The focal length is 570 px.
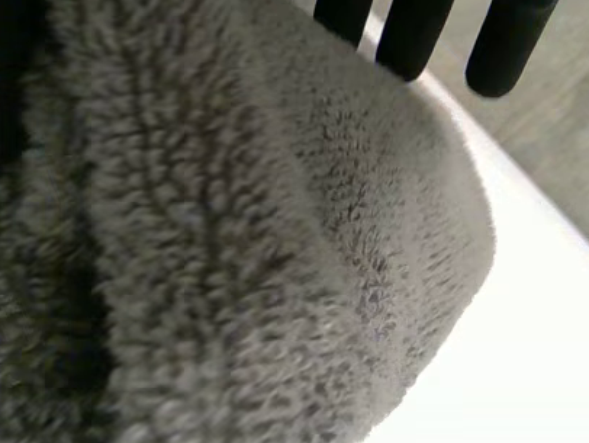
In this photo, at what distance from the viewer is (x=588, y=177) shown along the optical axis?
0.634m

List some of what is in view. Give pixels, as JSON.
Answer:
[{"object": "towel", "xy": [247, 266]}]

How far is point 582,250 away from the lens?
1.837 feet

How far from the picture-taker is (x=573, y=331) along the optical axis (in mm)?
329

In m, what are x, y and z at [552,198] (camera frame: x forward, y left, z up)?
(0.655, -0.290, 0.027)

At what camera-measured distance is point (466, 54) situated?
701 millimetres

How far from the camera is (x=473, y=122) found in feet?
2.275

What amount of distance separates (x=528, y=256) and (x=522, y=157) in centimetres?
32.2

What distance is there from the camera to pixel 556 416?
23.9cm

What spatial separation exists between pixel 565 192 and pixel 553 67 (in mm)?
143

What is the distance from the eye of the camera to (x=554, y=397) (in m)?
0.250

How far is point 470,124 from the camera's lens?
0.671 metres

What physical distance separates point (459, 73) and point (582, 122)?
15.5 cm

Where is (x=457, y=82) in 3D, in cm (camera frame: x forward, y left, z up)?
(71.0, -20.4, 17.4)
